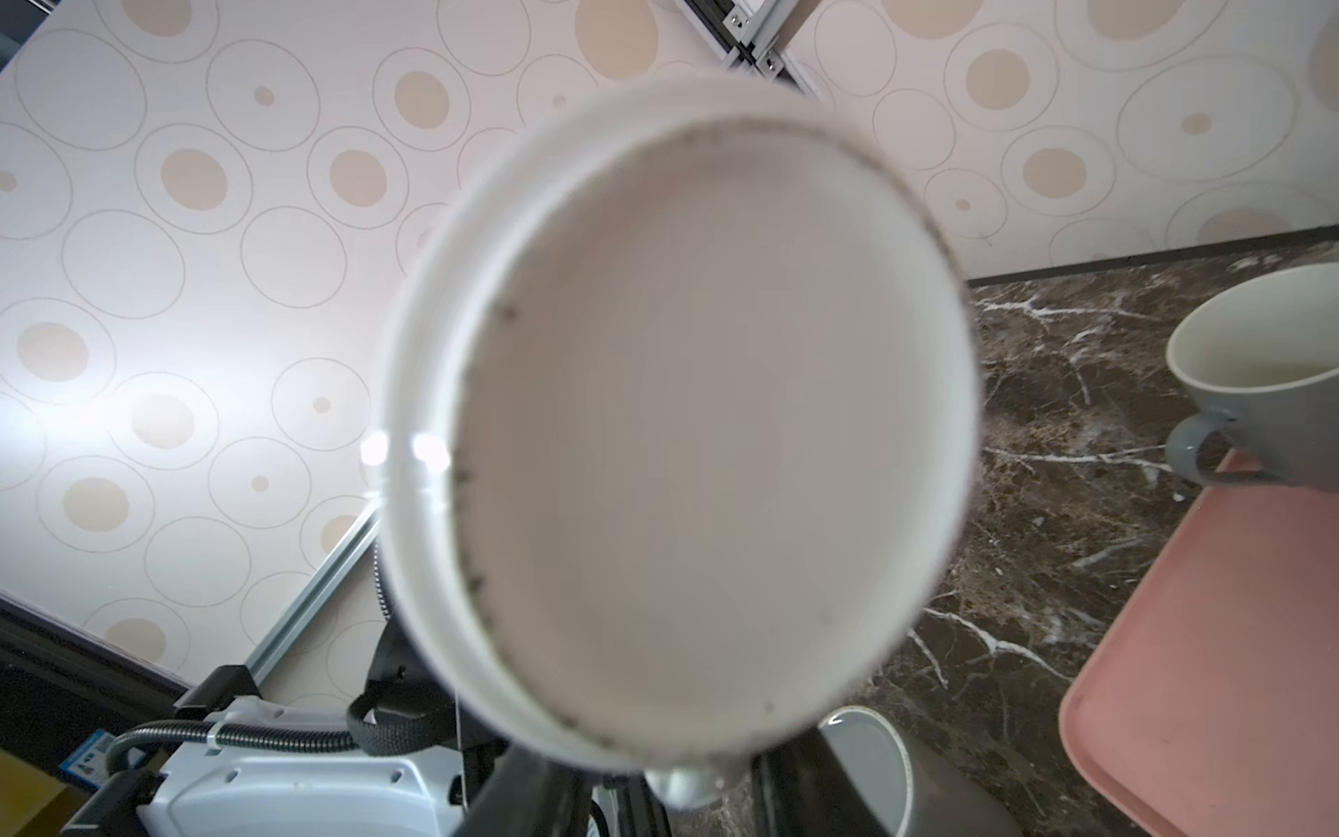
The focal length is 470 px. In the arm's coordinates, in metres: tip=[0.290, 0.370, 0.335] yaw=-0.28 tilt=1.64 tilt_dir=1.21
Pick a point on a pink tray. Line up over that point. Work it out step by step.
Pink tray: pixel (1201, 702)
Where the gripper would land: below the image
Error right in the image ≈ 0.093 m
Error up in the image ≈ 0.113 m
Image right, in the arm's axes = (cos(yaw), sin(yaw)) = (cos(-0.28), sin(-0.28)) = (0.961, -0.276)
Image up, in the arm's axes = (-sin(yaw), cos(yaw)) = (0.276, 0.961)
Move = error right · image right + error up · image up = 0.093 · (0.961, -0.276) + 0.113 · (0.276, 0.961) = (0.121, 0.083) m
New position = tip + move = (0.290, 0.370) + (0.121, 0.083) = (0.411, 0.453) m
Length of the move = √(0.121² + 0.083²) = 0.147 m
Lined up before moving (within 0.02 m)? 0.147 ≥ 0.02, so no
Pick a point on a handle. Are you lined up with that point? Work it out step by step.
Handle: pixel (1188, 437)
Where the gripper would land: below the image
Error right in the image ≈ 0.181 m
Error up in the image ≈ 0.162 m
Image right, in the arm's axes = (cos(yaw), sin(yaw)) = (cos(-0.28), sin(-0.28)) = (0.961, -0.276)
Image up, in the arm's axes = (-sin(yaw), cos(yaw)) = (0.276, 0.961)
Move = error right · image right + error up · image up = 0.181 · (0.961, -0.276) + 0.162 · (0.276, 0.961) = (0.219, 0.106) m
New position = tip + move = (0.290, 0.370) + (0.219, 0.106) = (0.509, 0.476) m
Length of the move = √(0.219² + 0.106²) = 0.243 m
Lined up (within 0.02 m)? 0.243 ≥ 0.02, so no
